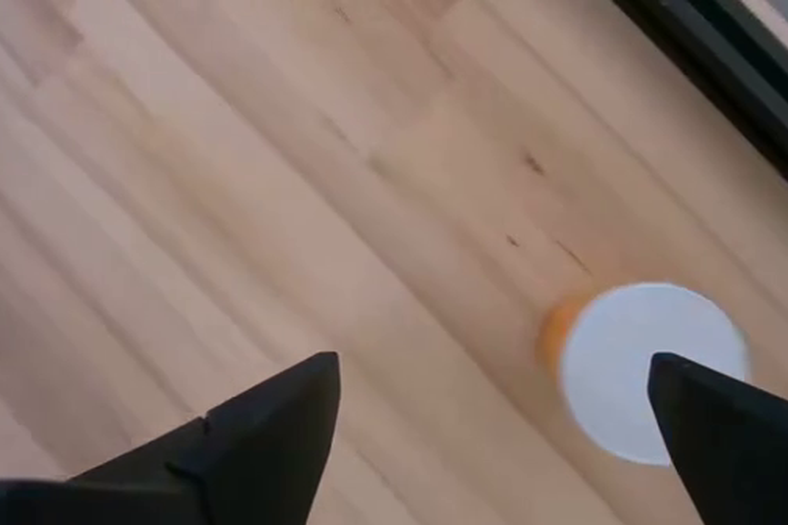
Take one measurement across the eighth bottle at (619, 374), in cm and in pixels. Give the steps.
Actual size ~ 4.3 cm
Edge pixels: (576, 422), (696, 292)
Size in pixels = sqrt((696 - 576)**2 + (422 - 292)**2) = 177 px
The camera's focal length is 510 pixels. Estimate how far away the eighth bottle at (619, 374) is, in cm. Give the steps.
Depth = focal length * actual size / size in pixels = 510 * 4.3 / 177 = 12.4 cm
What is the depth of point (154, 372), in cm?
19.5
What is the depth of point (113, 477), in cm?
5.6
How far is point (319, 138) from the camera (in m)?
0.194
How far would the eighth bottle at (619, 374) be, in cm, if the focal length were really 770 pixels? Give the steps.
Depth = focal length * actual size / size in pixels = 770 * 4.3 / 177 = 18.7 cm
